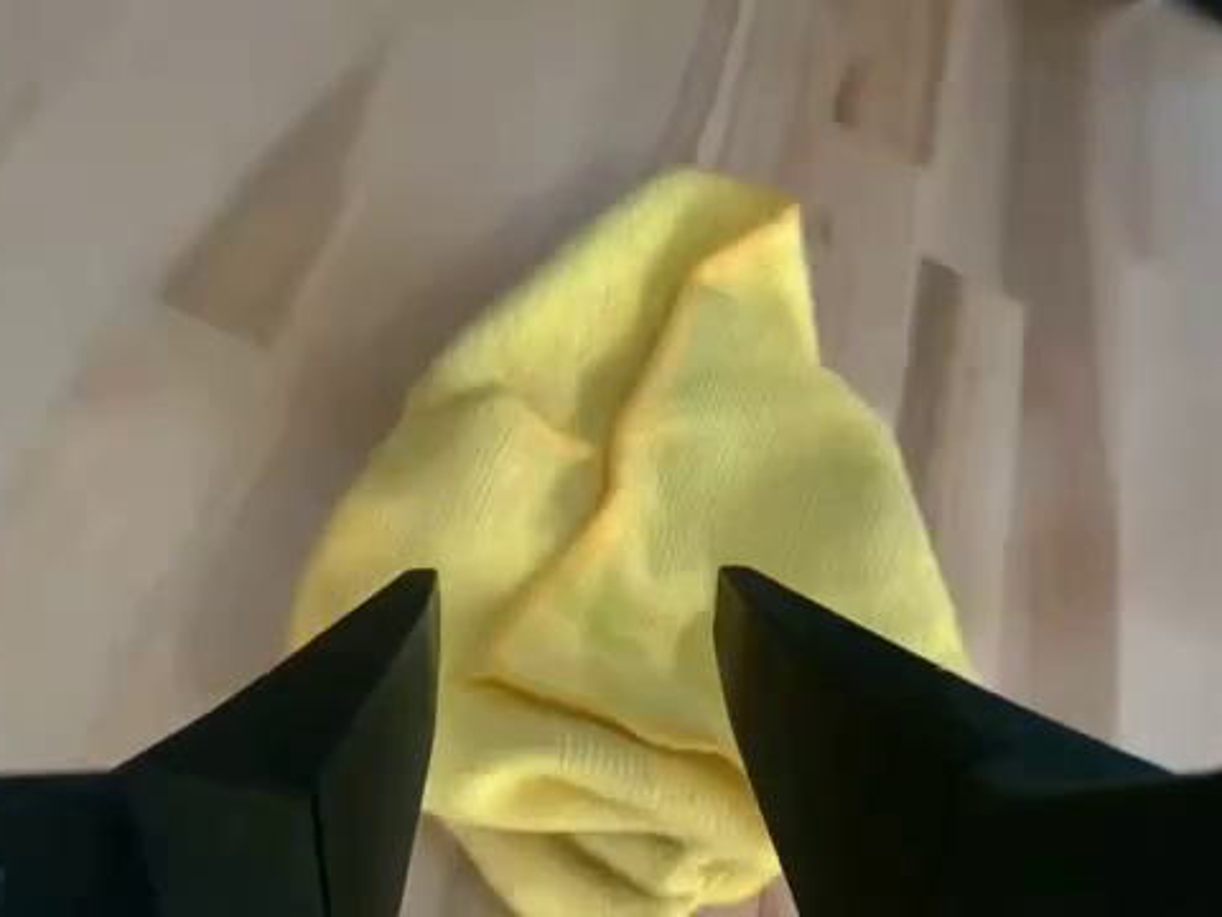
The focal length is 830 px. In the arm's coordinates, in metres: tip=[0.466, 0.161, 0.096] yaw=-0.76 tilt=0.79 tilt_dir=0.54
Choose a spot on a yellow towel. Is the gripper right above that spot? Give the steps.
Yellow towel: pixel (632, 444)
Spot straight below the gripper: (443, 689)
Offset right in the image: about 0.041 m
Offset up in the image: about 0.057 m
Image right, in the arm's axes = (cos(yaw), sin(yaw)) = (cos(-0.76), sin(-0.76)) = (0.725, -0.689)
Image up, in the arm's axes = (-sin(yaw), cos(yaw)) = (0.689, 0.725)
Move = offset right * image right + offset up * image up = 0.041 * (0.725, -0.689) + 0.057 * (0.689, 0.725) = (0.069, 0.013) m
Goal = tip + move = (0.466, 0.161) + (0.069, 0.013) = (0.535, 0.174) m
Length of the move = sqrt(0.069^2 + 0.013^2) = 0.070 m
Lined up (within 0.02 m)? 0.070 >= 0.02, so no
